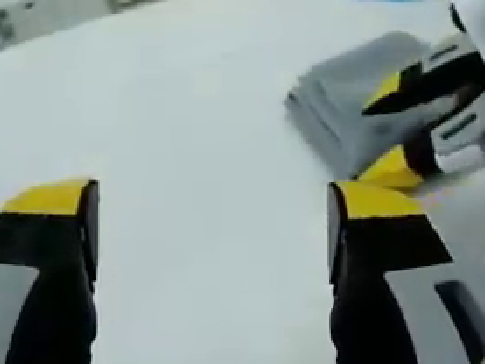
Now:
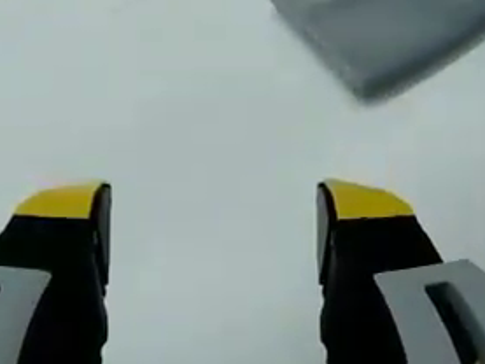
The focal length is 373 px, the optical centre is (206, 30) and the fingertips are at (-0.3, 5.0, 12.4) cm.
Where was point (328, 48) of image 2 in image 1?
[341, 137]
